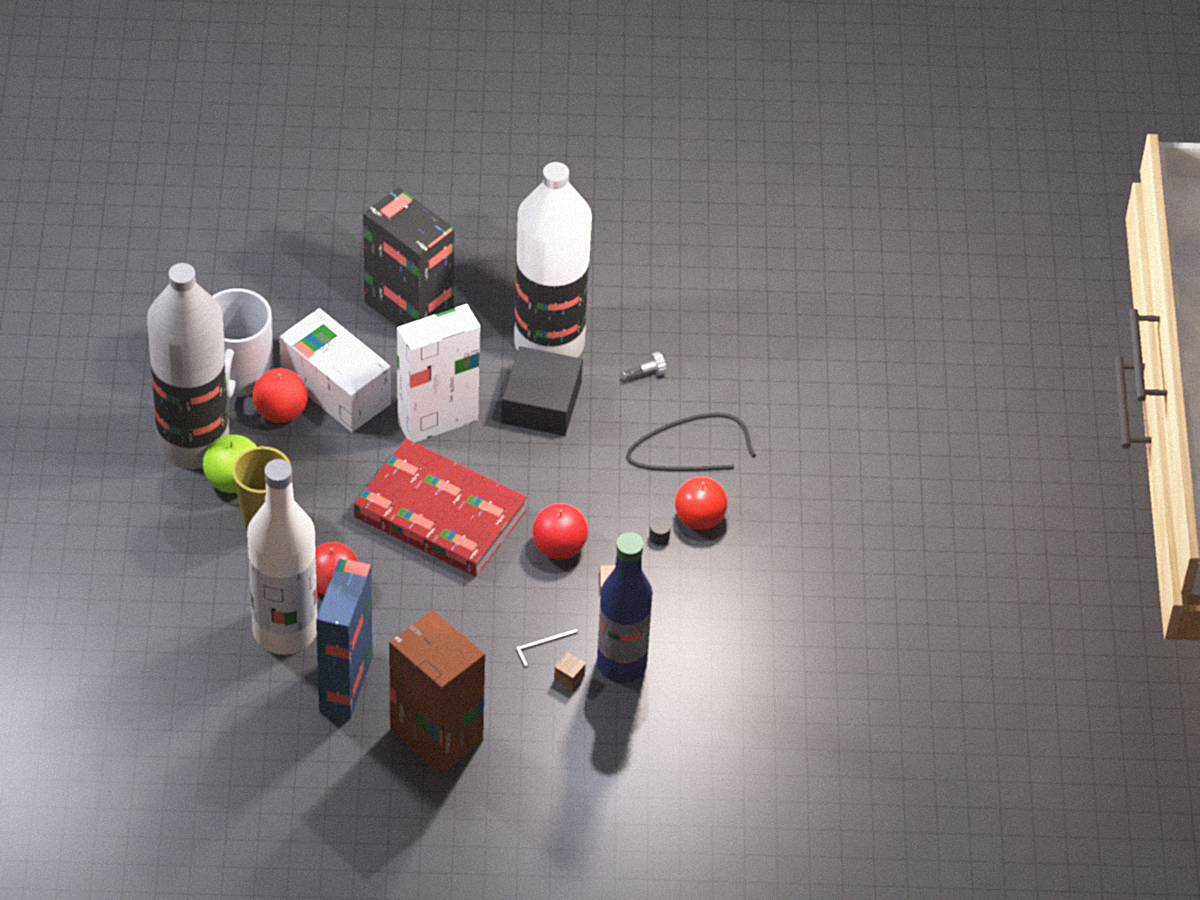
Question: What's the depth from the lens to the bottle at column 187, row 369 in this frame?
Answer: 4.84 meters

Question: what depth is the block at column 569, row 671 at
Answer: 4.79 meters

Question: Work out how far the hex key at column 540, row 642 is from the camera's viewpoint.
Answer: 4.84 meters

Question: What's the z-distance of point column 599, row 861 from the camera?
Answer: 4.65 meters

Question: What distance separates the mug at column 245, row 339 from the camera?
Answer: 4.98 meters

